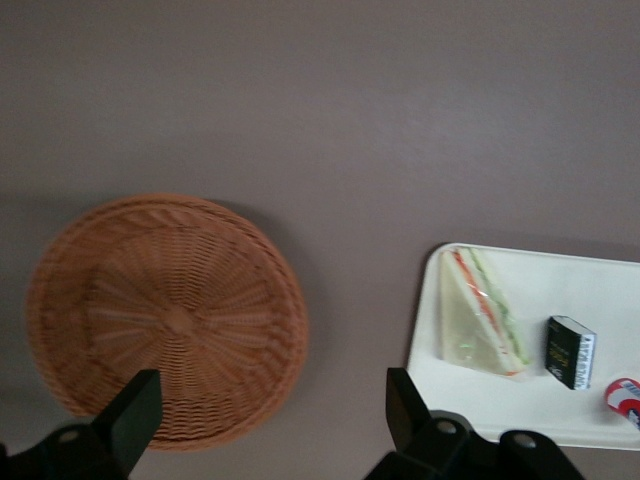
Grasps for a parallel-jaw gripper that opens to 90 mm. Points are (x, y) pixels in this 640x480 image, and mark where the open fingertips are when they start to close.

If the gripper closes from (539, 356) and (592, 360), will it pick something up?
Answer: Yes

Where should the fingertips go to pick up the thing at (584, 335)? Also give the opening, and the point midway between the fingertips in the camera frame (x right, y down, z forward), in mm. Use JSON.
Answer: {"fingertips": [[538, 356], [596, 346]], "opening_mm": 76, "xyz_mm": [309, 134, 486]}

